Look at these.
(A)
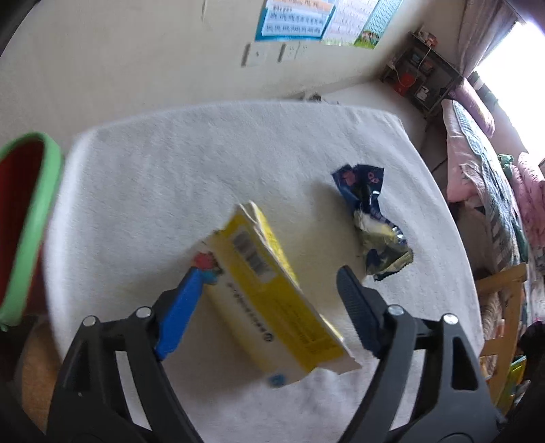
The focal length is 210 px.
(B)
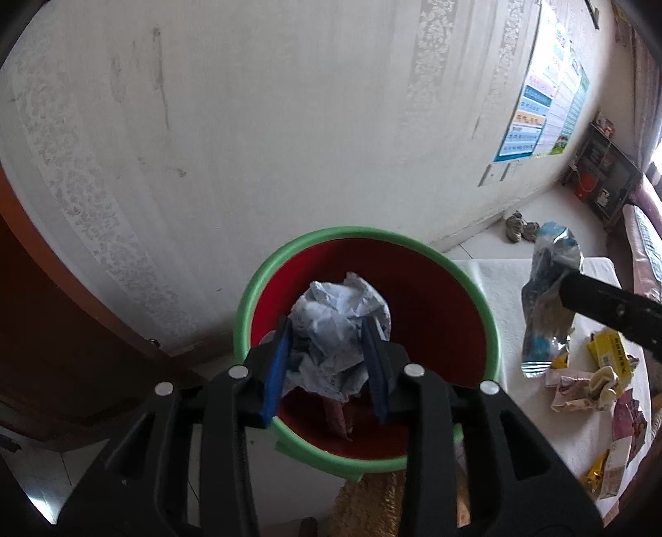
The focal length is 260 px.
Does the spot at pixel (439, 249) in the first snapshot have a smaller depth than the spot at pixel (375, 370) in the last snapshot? No
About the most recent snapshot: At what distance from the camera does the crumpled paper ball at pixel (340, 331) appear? 10.9 centimetres
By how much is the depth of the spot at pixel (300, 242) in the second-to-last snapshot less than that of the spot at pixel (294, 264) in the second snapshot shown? 8.2 centimetres
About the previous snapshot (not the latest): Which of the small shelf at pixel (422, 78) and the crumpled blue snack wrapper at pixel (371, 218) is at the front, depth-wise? The crumpled blue snack wrapper
